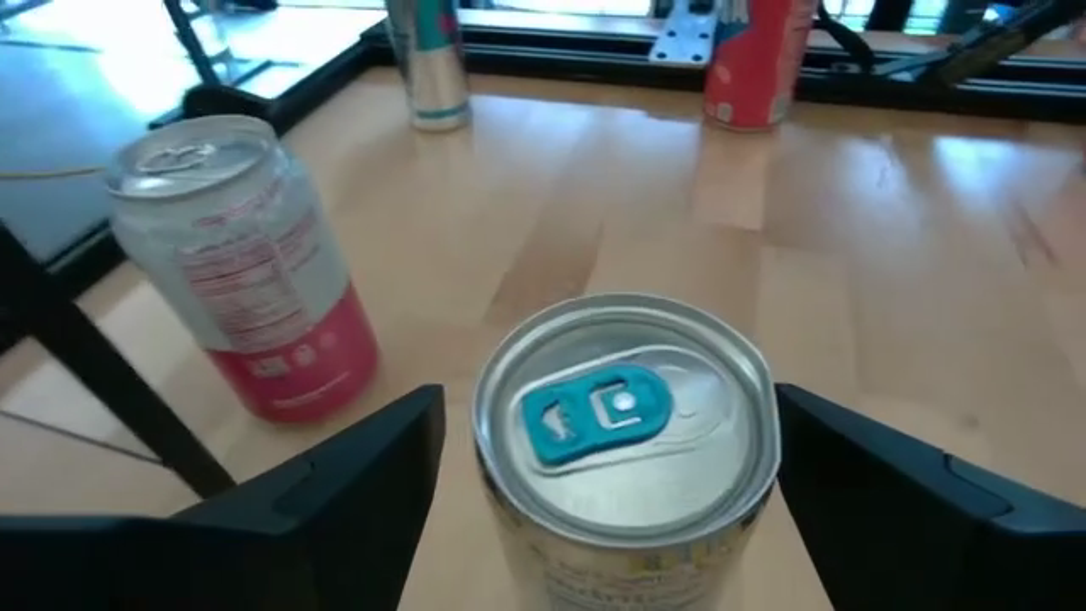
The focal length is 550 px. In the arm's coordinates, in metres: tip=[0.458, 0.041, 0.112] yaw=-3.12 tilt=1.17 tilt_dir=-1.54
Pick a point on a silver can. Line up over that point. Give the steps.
Silver can: at (425, 24)
Spot straight below the gripper: (598, 407)
Error right in the image ≈ -0.100 m
Error up in the image ≈ 0.356 m
Image right, in the arm's axes = (cos(yaw), sin(yaw)) = (cos(-3.12), sin(-3.12)) = (-1.000, -0.022)
Image up, in the arm's axes = (-sin(yaw), cos(yaw)) = (0.022, -1.000)
Move = error right * image right + error up * image up = -0.100 * (-1.000, -0.022) + 0.356 * (0.022, -1.000) = (0.108, -0.354) m
Goal = tip + move = (0.458, 0.041) + (0.108, -0.354) = (0.566, -0.313) m
Length of the move = sqrt(0.108^2 + (-0.354)^2) = 0.370 m
Lined up already (within 0.02 m)? 0.370 >= 0.02, so no
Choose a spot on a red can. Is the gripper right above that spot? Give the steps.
Red can: at (759, 39)
Spot straight below the gripper: (598, 407)
Error right in the image ≈ 0.130 m
Error up in the image ≈ 0.328 m
Image right, in the arm's axes = (cos(yaw), sin(yaw)) = (cos(-3.12), sin(-3.12)) = (-1.000, -0.022)
Image up, in the arm's axes = (-sin(yaw), cos(yaw)) = (0.022, -1.000)
Move = error right * image right + error up * image up = 0.130 * (-1.000, -0.022) + 0.328 * (0.022, -1.000) = (-0.123, -0.331) m
Goal = tip + move = (0.458, 0.041) + (-0.123, -0.331) = (0.335, -0.290) m
Length of the move = sqrt((-0.123)^2 + (-0.331)^2) = 0.353 m
Lined up (within 0.02 m)? 0.353 >= 0.02, so no
